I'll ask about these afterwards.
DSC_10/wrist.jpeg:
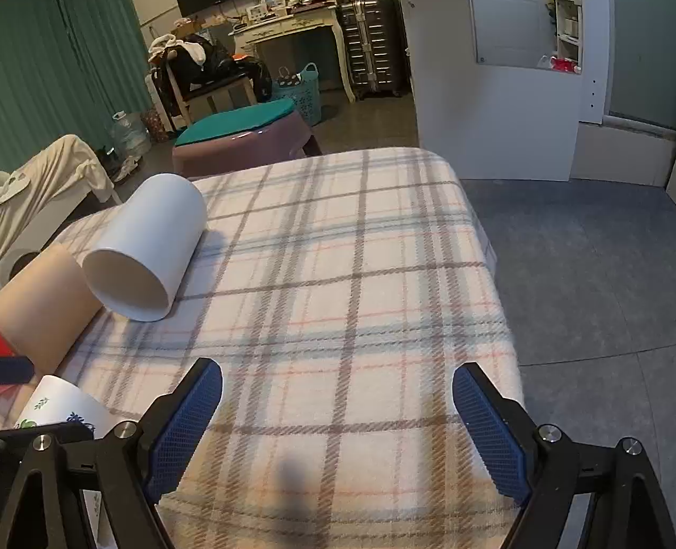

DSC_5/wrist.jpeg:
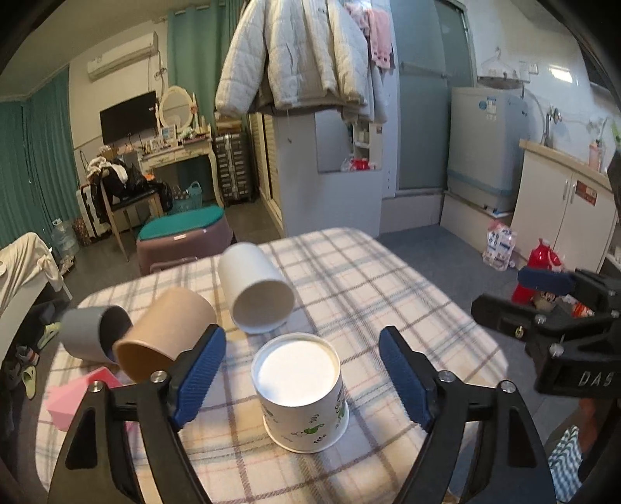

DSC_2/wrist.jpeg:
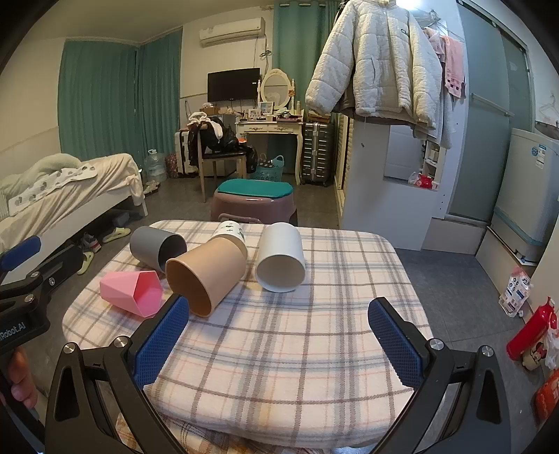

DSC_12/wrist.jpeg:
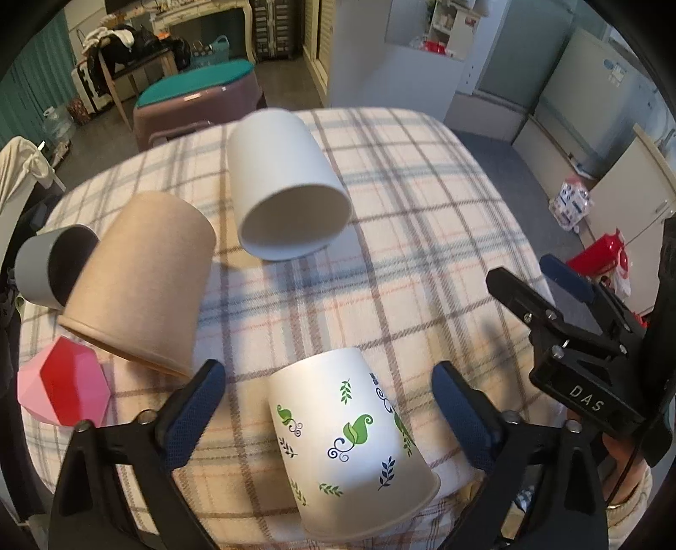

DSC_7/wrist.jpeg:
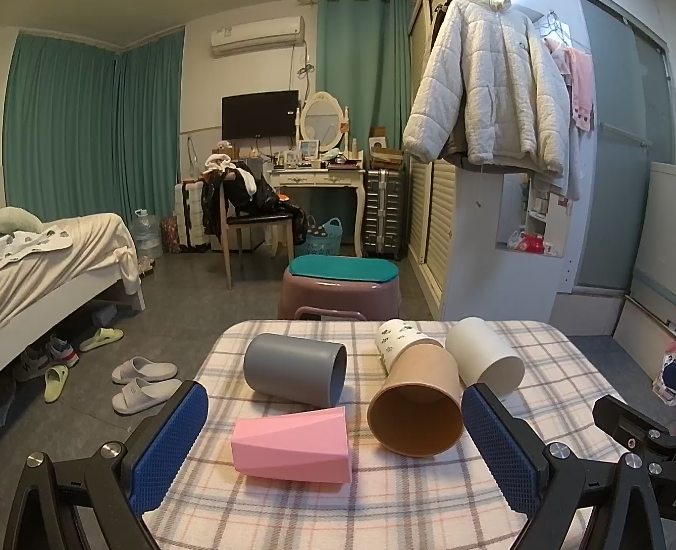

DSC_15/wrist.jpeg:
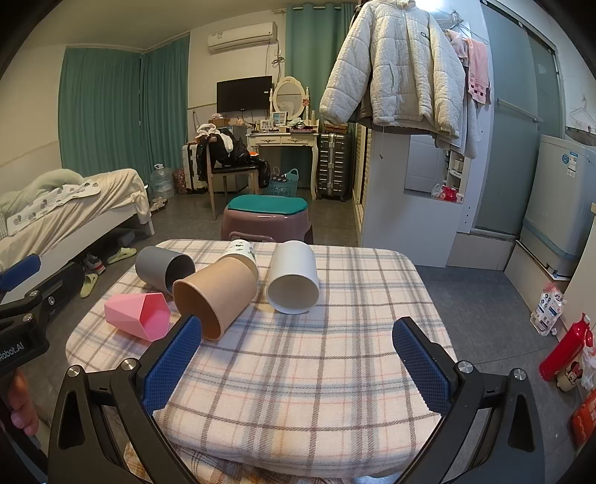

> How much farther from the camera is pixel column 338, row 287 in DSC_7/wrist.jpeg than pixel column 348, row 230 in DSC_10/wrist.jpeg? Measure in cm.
56.3
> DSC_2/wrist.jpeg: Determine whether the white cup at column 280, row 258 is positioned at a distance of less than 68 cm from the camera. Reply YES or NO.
YES
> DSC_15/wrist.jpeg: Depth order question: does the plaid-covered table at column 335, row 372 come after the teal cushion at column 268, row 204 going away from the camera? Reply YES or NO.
NO
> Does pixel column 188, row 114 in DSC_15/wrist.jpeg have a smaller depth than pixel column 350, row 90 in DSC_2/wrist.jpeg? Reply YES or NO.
NO
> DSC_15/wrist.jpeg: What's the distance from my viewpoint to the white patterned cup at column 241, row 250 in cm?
35.0
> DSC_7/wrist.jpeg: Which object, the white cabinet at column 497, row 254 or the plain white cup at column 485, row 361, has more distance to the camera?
white cabinet
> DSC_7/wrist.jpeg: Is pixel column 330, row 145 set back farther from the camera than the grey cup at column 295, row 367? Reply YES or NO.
YES
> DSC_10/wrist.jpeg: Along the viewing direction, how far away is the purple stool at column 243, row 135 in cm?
60.2
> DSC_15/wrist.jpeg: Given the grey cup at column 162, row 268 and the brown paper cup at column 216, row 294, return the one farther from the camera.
grey cup
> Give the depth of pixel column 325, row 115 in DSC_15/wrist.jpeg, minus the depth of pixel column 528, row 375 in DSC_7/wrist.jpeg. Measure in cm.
46.2
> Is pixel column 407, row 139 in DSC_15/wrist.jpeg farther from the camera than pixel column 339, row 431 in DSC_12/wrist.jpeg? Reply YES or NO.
YES
